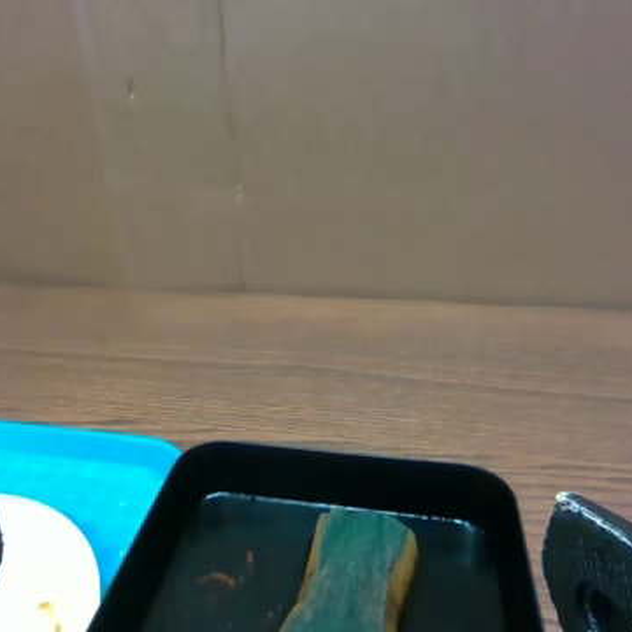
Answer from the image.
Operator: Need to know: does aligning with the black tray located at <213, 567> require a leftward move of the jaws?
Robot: Yes.
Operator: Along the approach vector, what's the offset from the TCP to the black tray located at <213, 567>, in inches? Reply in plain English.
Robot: To be level with the black tray located at <213, 567>, the gripper must still advance 6.0 inches.
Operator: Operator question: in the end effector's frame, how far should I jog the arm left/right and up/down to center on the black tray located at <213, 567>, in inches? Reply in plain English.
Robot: To center the black tray located at <213, 567> on the tool axis, the gripper moves 1.2 inches to the left and 7.3 inches down.
